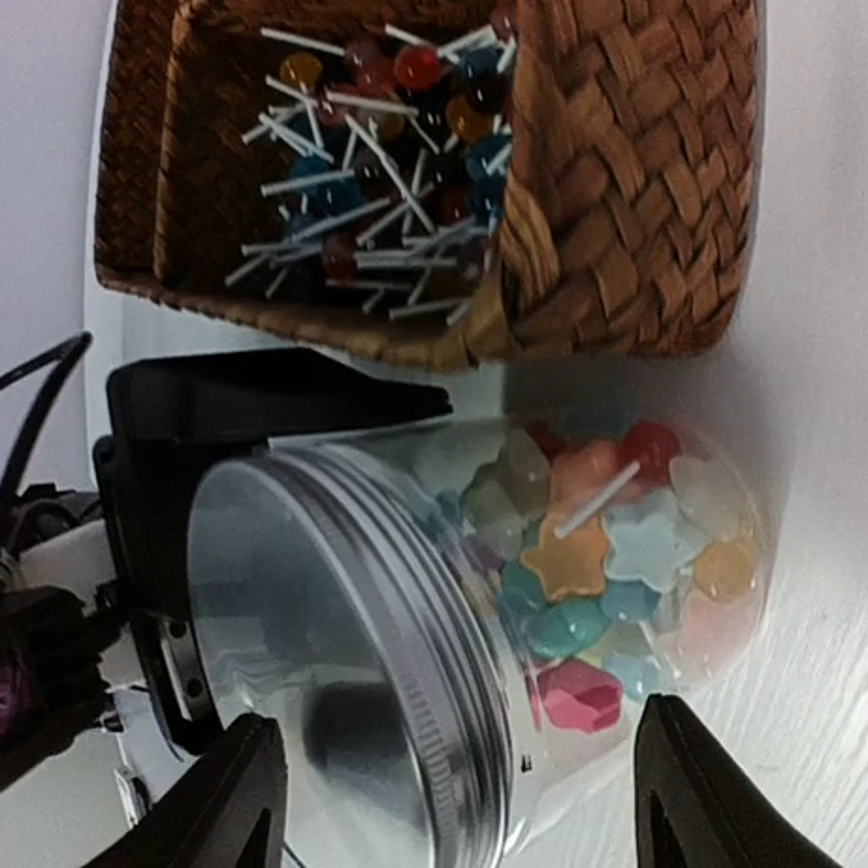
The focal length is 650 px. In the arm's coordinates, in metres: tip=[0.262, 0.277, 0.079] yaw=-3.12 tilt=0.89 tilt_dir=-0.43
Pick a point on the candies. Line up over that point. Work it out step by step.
Candies: at (584, 558)
Going straight down, the gripper lands at: (694, 595)
Error right in the picture ≈ 0.004 m
Error up in the picture ≈ 0.026 m
Picture right, in the arm's axes = (cos(yaw), sin(yaw)) = (cos(-3.12), sin(-3.12)) = (-1.000, -0.022)
Picture up, in the arm's axes = (-sin(yaw), cos(yaw)) = (0.022, -1.000)
Move = error right · picture right + error up · picture up = 0.004 · (-1.000, -0.022) + 0.026 · (0.022, -1.000) = (-0.003, -0.026) m
Target = tip + move = (0.262, 0.277) + (-0.003, -0.026) = (0.259, 0.251) m
Distance to move = √((-0.003)² + (-0.026)²) = 0.026 m
Lined up before the move (within 0.02 m)? 0.026 ≥ 0.02, so no
